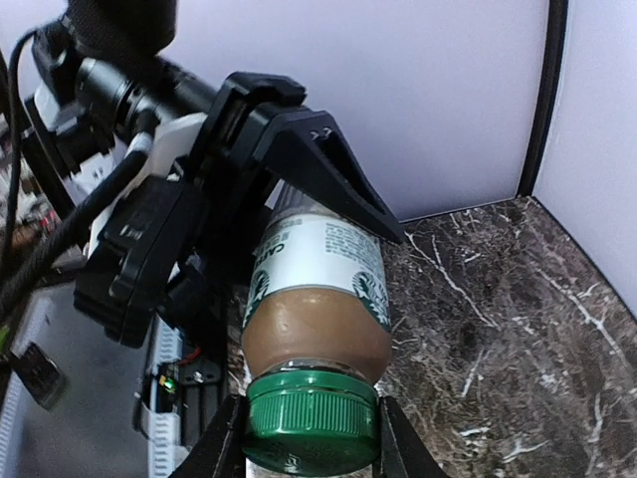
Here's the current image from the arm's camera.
Prompt: I'm trying to figure out if the point at column 457, row 394 or the point at column 103, row 75 is closer to the camera. Which?
Response: point at column 103, row 75

Prompt: From this vantage point, how far off is the point at column 370, row 33 (mm)?
Response: 467

Prompt: i need the depth for the point at column 236, row 14
[mm]
Response: 416

Prompt: What's the camera's distance to the point at column 87, row 282 (mm)?
Response: 76

